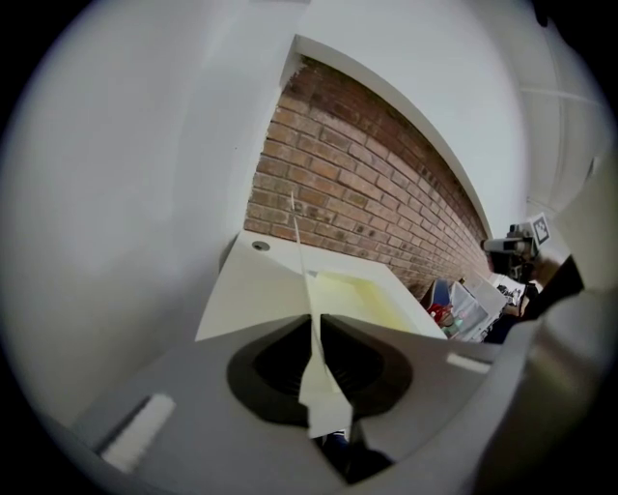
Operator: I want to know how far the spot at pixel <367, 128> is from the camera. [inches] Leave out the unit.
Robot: 17.9
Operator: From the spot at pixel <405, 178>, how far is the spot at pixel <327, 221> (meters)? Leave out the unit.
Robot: 0.436
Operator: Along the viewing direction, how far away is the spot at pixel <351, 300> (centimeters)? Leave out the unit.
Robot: 44.6
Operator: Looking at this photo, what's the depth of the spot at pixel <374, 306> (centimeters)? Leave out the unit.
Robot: 44.2
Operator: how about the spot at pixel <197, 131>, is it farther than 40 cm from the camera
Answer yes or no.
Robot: No.
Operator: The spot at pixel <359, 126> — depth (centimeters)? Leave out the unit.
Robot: 44.7
